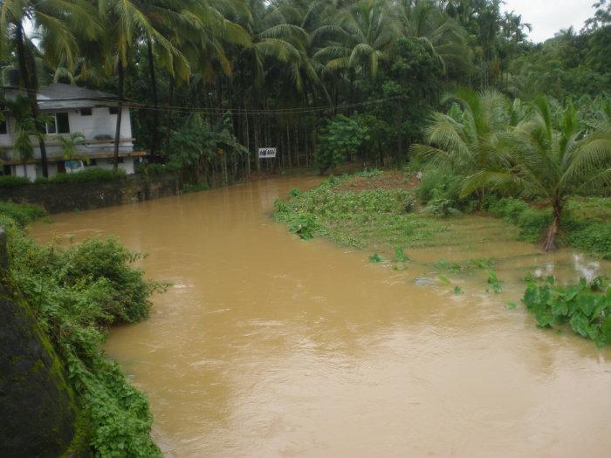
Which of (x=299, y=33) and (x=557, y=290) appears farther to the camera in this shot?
(x=299, y=33)

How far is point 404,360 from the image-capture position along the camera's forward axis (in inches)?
298

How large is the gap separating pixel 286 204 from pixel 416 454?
16.8 m

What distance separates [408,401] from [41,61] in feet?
109

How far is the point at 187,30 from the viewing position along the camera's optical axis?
87.1 feet

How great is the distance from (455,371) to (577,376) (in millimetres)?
1387

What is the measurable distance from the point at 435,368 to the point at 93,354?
158 inches

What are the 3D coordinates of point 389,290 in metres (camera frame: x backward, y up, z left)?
(-10.69, -1.10, -1.52)

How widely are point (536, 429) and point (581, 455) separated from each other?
51 centimetres

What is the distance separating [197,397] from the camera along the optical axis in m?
6.76

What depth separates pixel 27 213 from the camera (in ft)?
68.9

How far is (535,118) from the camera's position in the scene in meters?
13.7

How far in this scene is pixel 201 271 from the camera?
504 inches

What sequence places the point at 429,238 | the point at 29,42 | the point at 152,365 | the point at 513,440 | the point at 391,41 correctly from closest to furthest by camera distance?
the point at 513,440
the point at 152,365
the point at 429,238
the point at 29,42
the point at 391,41

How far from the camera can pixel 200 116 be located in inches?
1284

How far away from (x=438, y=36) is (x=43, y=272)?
2868cm

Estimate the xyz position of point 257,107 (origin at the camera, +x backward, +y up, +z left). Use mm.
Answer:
(-37906, 7762, 3043)

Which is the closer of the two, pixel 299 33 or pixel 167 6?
pixel 167 6

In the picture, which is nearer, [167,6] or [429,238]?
[429,238]

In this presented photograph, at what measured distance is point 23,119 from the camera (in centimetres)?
2228

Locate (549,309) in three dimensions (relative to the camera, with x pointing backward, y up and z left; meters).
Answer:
(-8.59, -1.16, -3.54)

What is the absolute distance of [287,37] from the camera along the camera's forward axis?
108ft

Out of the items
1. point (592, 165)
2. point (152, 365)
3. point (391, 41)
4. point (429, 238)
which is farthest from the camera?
point (391, 41)
